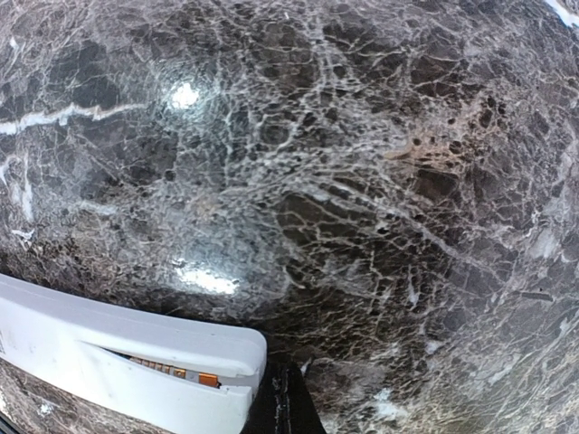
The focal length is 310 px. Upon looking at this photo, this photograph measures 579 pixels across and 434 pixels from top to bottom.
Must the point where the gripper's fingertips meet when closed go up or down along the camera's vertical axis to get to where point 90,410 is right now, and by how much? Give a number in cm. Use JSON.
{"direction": "down", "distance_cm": 4.6}

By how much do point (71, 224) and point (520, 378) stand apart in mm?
183

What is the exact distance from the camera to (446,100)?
0.245ft

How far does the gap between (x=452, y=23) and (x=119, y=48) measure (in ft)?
0.344

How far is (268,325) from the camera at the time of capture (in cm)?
9.3

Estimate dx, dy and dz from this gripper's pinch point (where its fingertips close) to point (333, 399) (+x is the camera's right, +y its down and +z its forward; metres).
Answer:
(0.018, 0.012, 0.002)

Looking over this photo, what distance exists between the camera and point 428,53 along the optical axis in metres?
0.073

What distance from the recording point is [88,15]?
0.081 meters

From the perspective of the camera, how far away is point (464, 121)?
2.95 inches

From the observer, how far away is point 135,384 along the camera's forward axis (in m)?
0.078

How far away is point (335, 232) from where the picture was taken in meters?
0.085

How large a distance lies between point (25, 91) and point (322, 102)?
0.385ft

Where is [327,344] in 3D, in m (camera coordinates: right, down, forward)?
(0.015, 0.040, 0.092)

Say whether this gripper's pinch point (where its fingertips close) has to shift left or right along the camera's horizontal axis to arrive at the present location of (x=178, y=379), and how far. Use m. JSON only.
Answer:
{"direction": "left", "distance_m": 0.029}

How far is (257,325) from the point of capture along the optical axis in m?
0.093

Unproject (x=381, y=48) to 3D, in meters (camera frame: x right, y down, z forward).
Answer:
(0.028, -0.047, 0.074)

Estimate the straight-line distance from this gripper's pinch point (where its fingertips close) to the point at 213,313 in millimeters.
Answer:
31

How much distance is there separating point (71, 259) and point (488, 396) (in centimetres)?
17.0

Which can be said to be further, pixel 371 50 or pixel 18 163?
pixel 18 163

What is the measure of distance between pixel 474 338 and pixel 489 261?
28 mm

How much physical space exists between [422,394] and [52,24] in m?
0.201

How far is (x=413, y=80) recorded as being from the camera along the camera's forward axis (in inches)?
2.95

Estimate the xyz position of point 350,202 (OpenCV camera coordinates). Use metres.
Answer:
(0.019, -0.004, 0.083)

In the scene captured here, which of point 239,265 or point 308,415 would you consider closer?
point 308,415
